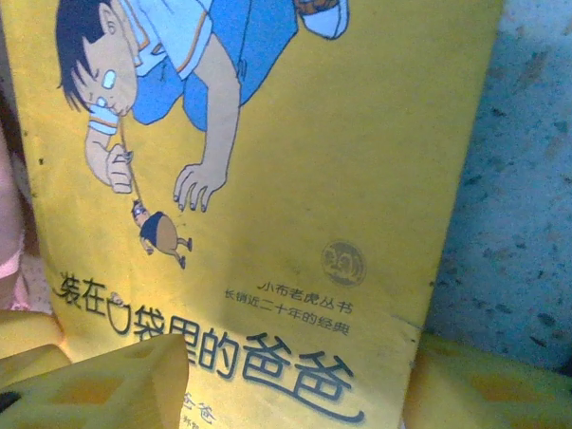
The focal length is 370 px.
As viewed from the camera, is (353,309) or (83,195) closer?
(353,309)

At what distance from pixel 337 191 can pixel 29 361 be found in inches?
4.66

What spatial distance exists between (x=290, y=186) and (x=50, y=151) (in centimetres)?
9.1

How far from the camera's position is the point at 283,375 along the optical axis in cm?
9.6

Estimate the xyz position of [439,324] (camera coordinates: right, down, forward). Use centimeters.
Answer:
(3.7, 2.6, 8.9)

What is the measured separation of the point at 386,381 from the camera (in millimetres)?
83

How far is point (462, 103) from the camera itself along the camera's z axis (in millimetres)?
66

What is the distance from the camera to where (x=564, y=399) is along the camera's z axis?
6.0 centimetres

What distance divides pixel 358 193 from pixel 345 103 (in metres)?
0.018

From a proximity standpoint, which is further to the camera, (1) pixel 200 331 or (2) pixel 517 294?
(1) pixel 200 331

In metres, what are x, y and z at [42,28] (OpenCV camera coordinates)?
(-0.073, -0.055, 0.109)

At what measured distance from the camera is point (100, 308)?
13.1 cm

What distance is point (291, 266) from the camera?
0.088m

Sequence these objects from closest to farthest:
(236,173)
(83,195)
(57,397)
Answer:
(57,397), (236,173), (83,195)

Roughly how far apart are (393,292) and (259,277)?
3.3 cm

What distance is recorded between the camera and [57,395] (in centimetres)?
6.5

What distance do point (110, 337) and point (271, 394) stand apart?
0.224 ft

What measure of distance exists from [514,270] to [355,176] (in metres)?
0.040

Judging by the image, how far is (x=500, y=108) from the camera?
72mm

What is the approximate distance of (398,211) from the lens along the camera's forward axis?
0.074m

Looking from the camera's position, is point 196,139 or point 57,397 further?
point 196,139

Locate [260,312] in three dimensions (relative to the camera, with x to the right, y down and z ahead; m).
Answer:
(-0.007, 0.025, 0.095)

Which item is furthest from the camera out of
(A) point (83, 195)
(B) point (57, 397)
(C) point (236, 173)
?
(A) point (83, 195)
